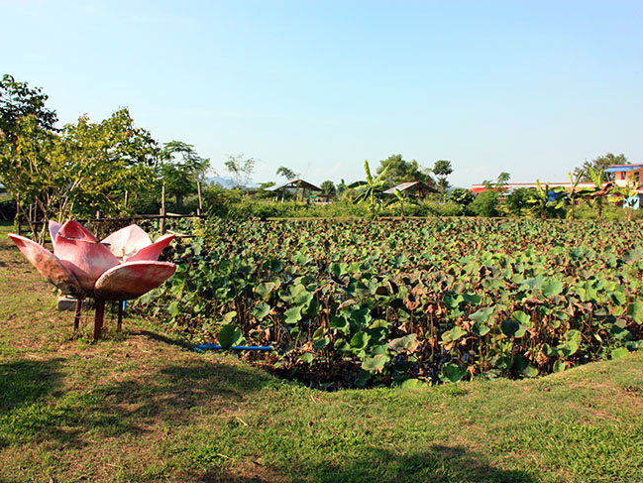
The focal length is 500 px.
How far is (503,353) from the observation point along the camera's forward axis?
4216 mm

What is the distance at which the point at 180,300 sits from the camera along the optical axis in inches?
211

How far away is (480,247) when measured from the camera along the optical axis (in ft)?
33.0

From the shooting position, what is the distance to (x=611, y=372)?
3.75 m

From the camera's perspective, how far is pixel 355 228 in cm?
1456

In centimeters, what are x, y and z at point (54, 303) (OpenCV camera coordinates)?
(-257, 60, 492)

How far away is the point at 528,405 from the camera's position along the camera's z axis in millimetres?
3179

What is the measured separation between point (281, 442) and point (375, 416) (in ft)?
2.21

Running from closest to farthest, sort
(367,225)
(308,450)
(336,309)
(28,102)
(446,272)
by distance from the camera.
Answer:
(308,450) < (336,309) < (446,272) < (28,102) < (367,225)

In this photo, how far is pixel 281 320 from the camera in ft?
15.2

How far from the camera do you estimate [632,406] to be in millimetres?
3122

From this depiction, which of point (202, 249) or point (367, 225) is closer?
point (202, 249)

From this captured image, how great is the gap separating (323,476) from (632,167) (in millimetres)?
55788

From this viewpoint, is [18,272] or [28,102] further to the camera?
[28,102]

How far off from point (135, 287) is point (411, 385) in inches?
83.4

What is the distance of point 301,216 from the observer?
29894 mm

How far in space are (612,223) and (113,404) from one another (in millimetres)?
20149

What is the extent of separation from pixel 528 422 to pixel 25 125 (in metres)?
7.55

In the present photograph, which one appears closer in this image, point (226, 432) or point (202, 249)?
point (226, 432)

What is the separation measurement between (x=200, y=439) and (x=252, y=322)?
7.22 feet

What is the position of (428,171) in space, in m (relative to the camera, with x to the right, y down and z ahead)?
(13.72, -9.01, 63.86)

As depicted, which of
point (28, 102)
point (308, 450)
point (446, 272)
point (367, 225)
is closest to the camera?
point (308, 450)

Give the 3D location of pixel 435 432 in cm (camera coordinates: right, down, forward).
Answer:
(64, 107, 278)
